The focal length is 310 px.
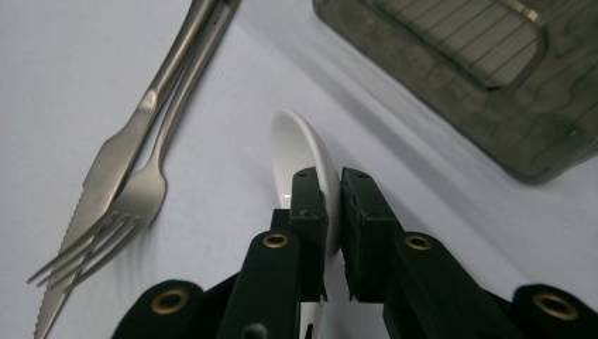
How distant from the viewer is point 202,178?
14.6cm

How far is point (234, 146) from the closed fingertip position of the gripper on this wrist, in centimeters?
5.8

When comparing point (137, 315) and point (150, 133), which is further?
point (150, 133)

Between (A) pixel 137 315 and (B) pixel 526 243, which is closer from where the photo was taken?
(A) pixel 137 315

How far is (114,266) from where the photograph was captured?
13.3 cm

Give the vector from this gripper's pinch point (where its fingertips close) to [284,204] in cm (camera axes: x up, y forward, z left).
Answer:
(-0.8, 1.8, 1.5)

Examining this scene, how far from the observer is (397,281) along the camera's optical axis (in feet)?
0.222

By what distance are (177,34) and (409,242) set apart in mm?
181

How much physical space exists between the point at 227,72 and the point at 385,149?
96 mm

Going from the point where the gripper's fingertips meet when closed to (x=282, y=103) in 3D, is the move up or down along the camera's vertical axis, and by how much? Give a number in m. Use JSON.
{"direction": "up", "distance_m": 0.040}

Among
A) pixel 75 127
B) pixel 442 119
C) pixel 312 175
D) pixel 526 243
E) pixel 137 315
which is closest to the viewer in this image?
pixel 137 315

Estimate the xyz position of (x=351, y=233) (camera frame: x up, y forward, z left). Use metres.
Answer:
(-0.017, 0.079, -0.014)

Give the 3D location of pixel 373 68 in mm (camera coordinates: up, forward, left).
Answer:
(53, 162, -39)

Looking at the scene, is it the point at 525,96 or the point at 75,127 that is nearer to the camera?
the point at 525,96

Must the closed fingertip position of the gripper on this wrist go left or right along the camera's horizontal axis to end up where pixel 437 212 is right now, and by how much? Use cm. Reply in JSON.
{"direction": "right", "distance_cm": 5.0}

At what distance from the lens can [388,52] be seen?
0.481ft

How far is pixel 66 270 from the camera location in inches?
5.26

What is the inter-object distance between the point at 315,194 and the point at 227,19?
0.492ft

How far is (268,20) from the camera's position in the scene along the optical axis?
185 millimetres

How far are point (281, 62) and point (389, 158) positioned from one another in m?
0.080

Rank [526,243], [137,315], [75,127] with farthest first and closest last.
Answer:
[75,127]
[526,243]
[137,315]

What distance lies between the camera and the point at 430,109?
0.149m

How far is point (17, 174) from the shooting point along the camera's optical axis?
0.526 feet

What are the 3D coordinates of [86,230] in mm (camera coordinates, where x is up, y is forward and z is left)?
(-28, 140, 98)

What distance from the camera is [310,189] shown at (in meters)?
0.086

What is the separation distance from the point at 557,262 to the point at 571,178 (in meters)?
0.038

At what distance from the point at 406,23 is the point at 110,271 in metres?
0.165
